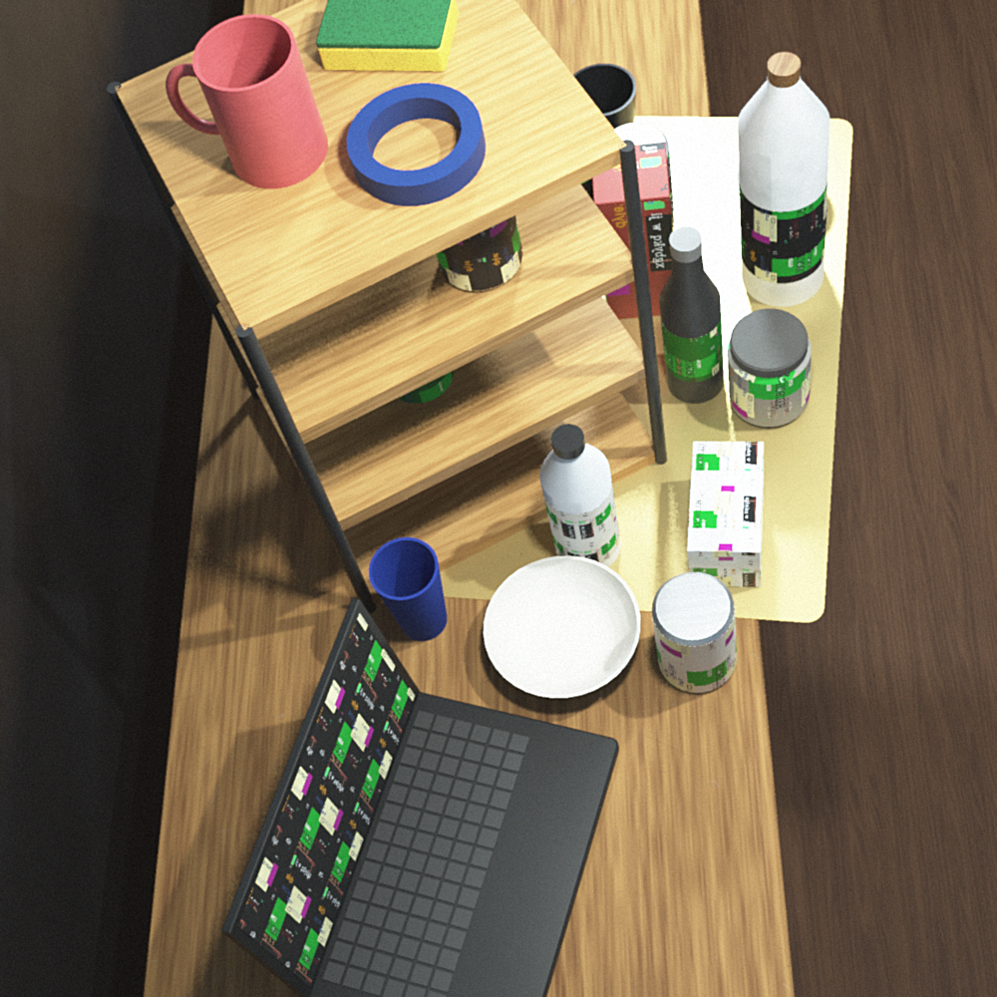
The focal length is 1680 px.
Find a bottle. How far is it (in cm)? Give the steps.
Position in the image: (783, 186)
Edges: (739, 179), (828, 179)
Size in the image = 828 - 739 = 89 px
Real size ~ 8.6 cm
Distance = focal length * real size / size in the image = 1680 * 8.6 / 89 = 162.3 cm
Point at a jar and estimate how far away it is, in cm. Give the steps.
Position in the image: (769, 367)
Edges: (769, 308), (769, 426)
Size in the image = 426 - 308 = 118 px
Real size ~ 12.0 cm
Distance = focal length * real size / size in the image = 1680 * 12.0 / 118 = 170.8 cm
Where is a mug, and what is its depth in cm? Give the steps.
Position in the image: (263, 114)
Edges: (201, 39), (322, 160)
Size in the image = sqrt((322 - 201)**2 + (160 - 39)**2) = 171 px
Real size ~ 13.1 cm
Distance = focal length * real size / size in the image = 1680 * 13.1 / 171 = 128.7 cm
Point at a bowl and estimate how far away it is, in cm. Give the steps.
Position in the image: (561, 626)
Edges: (484, 627), (639, 627)
Size in the image = 639 - 484 = 155 px
Real size ~ 14.8 cm
Distance = focal length * real size / size in the image = 1680 * 14.8 / 155 = 160.4 cm
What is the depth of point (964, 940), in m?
2.15
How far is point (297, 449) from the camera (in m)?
1.41
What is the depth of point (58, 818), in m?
1.58
